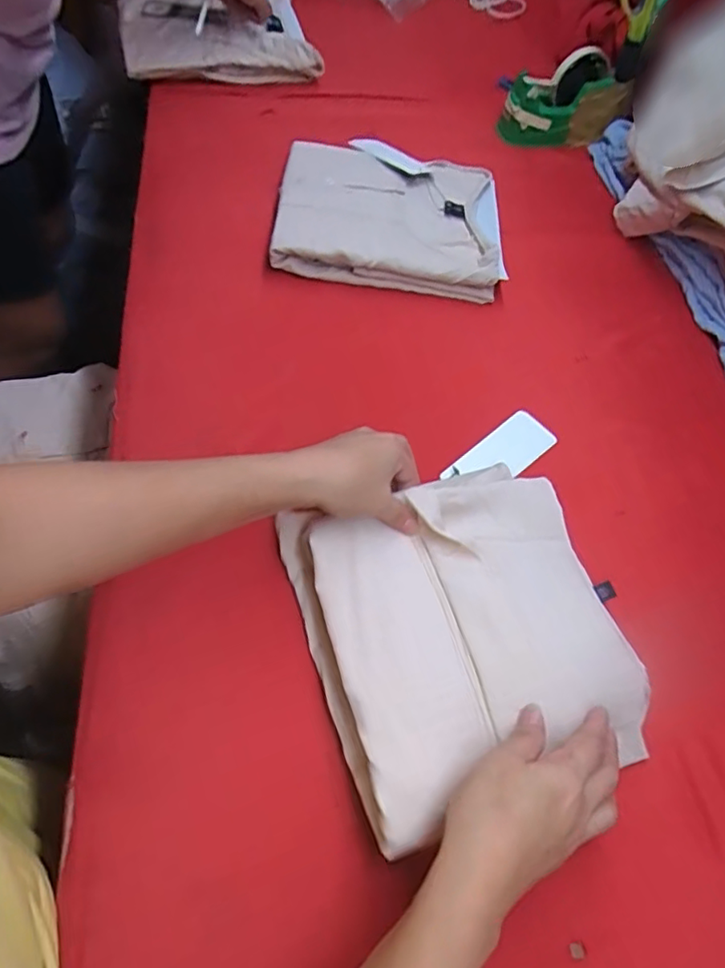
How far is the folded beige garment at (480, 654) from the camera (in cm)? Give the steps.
Opposite edges: (283, 513), (408, 854)
Physical size ≈ 27.0 cm
Apparent size = √((408 - 283)² + (854 - 513)²) = 363 px
Focal length ≈ 580 px
Distance = focal length × physical size / apparent size = 580 × 27.0 / 363 = 43.1 cm
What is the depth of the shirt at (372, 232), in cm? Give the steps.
Opposite edges: (276, 206), (500, 240)
Physical size ≈ 27.0 cm
Apparent size = √((500 - 276)² + (240 - 206)²) = 227 px
Distance = focal length × physical size / apparent size = 580 × 27.0 / 227 = 69.0 cm
